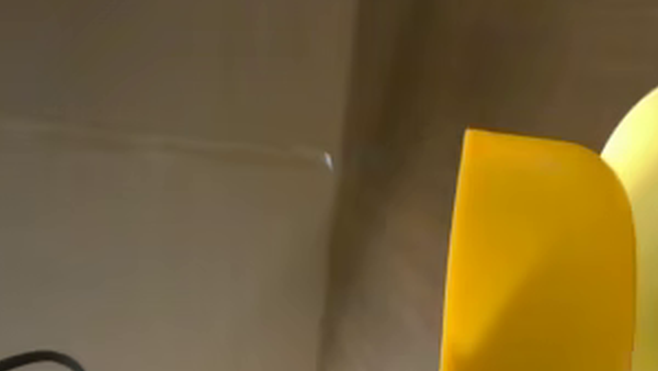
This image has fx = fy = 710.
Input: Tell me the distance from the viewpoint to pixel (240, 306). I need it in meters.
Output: 1.023 meters
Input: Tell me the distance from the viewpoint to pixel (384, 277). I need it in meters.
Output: 0.767 meters
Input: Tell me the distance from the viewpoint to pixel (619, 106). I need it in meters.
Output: 0.376 meters
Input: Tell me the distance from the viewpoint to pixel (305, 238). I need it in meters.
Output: 1.019 meters
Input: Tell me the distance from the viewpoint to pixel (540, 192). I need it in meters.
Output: 0.123 meters
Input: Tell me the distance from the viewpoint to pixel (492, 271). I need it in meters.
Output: 0.116 meters
